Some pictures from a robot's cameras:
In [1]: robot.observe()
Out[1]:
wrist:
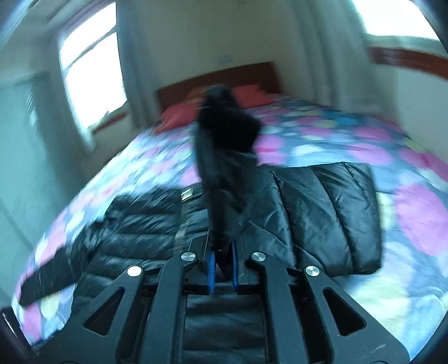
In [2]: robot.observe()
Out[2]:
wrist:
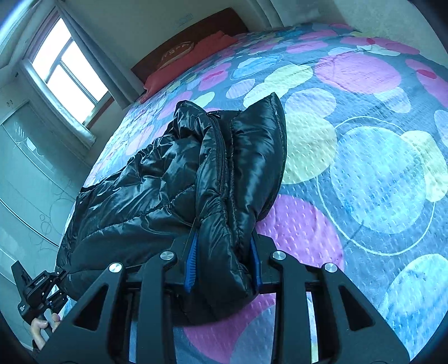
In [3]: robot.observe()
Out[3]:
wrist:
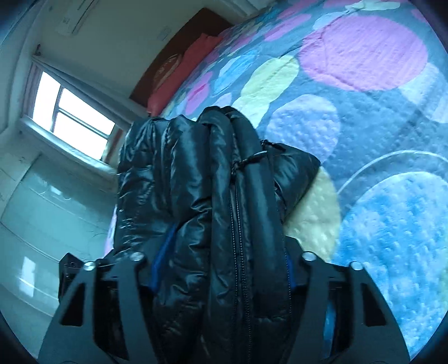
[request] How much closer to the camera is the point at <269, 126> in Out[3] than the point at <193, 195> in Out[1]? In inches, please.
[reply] 7.9 inches
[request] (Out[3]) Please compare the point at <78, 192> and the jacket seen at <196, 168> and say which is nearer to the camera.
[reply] the jacket seen at <196, 168>
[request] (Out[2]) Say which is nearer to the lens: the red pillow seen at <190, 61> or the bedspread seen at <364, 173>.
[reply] the bedspread
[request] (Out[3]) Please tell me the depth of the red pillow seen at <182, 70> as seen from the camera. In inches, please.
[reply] approximately 44.4 inches
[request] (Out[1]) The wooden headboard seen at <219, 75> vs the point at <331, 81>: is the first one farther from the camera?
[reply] yes
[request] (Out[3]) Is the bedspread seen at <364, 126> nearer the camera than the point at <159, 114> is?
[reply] yes
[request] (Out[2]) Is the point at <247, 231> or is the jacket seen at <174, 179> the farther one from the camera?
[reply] the jacket seen at <174, 179>
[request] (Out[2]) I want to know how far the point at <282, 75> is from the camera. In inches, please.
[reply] approximately 11.2 inches
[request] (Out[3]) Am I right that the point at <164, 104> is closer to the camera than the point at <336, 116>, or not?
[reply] no
